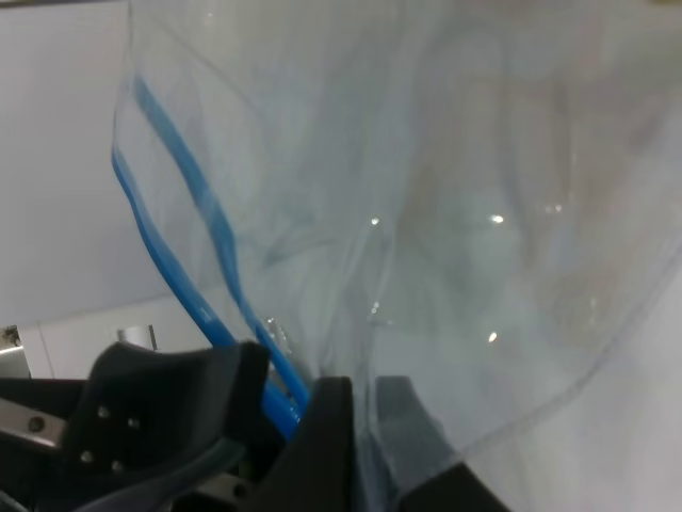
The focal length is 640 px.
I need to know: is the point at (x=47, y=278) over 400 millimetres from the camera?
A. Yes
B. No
A
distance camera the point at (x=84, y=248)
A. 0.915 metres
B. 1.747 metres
A
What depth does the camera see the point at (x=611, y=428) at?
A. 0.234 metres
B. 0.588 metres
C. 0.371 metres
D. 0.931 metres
A
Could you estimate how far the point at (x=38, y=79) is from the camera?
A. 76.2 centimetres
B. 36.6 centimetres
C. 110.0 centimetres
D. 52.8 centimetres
A
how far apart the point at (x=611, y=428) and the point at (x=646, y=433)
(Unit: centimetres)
2.0 centimetres
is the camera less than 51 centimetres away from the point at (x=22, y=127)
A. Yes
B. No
B
